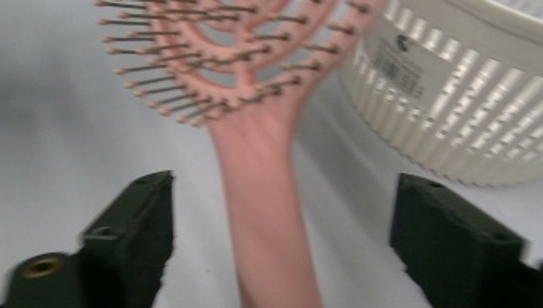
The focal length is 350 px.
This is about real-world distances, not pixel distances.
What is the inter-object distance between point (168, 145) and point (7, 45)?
0.177 metres

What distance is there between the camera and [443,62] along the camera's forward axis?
0.478 ft

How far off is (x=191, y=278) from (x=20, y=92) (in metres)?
0.189

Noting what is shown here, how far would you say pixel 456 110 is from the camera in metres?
0.160

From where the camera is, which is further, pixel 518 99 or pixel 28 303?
pixel 518 99

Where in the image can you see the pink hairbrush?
(271, 208)

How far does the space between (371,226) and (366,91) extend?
74 millimetres

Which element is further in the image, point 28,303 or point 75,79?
point 75,79

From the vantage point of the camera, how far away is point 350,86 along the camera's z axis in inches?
8.49

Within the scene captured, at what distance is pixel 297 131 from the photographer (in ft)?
0.721

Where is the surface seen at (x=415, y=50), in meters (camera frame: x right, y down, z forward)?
(0.061, -0.044, 0.153)

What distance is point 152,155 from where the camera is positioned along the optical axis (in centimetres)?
20.8

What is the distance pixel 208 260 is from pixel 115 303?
0.112 m

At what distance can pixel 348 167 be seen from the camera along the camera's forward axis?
0.675 feet

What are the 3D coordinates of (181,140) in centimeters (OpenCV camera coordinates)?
(-5.7, -0.8, 21.5)

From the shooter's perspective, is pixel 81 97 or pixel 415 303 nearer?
pixel 415 303

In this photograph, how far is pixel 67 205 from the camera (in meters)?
0.190

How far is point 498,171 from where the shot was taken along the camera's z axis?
183 millimetres
